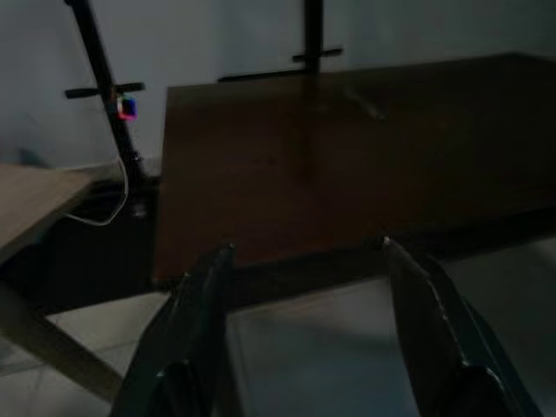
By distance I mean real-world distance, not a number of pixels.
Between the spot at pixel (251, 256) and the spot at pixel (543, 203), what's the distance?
About 31.8 cm.
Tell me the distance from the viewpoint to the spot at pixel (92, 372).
About 60.2 cm.
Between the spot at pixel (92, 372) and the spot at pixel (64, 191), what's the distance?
About 35.8 cm.
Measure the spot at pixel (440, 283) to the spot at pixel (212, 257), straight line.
About 5.9 cm.
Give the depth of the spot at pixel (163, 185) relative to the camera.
About 46.1 cm.
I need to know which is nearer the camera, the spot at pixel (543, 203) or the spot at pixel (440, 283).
The spot at pixel (440, 283).
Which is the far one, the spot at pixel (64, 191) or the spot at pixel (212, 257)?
The spot at pixel (64, 191).
